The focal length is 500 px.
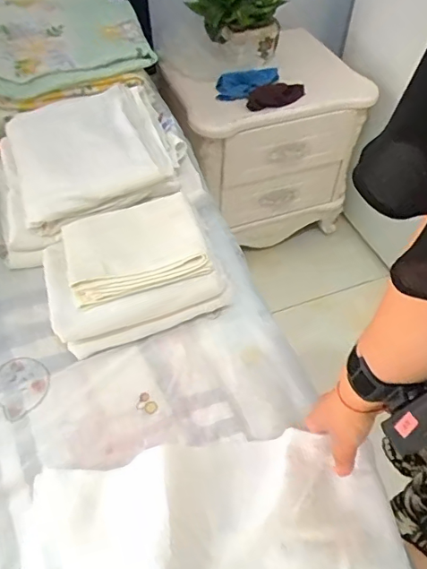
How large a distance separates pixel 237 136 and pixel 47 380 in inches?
26.39

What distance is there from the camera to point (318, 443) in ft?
1.922

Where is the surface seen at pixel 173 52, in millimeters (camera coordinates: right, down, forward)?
(-87, -502, 1074)

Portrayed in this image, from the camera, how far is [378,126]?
1328mm

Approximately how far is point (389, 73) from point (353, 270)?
1.812ft

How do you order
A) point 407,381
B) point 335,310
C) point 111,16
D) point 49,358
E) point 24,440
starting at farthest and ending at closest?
point 335,310
point 111,16
point 49,358
point 24,440
point 407,381

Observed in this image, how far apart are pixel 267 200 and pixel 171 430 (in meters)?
0.794

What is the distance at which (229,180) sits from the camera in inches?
45.62

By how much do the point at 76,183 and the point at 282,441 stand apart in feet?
1.489

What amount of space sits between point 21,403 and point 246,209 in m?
0.798

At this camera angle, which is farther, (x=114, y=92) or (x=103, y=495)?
(x=114, y=92)

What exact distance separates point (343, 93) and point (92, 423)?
920mm

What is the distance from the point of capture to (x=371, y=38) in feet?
4.273

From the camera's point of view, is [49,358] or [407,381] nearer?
[407,381]

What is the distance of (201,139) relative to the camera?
41.45 inches

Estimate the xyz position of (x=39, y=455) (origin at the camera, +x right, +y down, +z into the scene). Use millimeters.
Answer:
(-203, 200, 597)

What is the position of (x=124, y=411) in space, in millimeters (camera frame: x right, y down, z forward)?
(-109, 157, 626)

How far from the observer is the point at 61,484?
545mm

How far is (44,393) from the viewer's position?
63.3 centimetres

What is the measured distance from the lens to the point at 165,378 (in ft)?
2.103

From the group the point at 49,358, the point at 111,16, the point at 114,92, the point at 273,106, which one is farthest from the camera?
the point at 273,106

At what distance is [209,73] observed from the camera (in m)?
1.170

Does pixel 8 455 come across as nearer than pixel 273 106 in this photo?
Yes
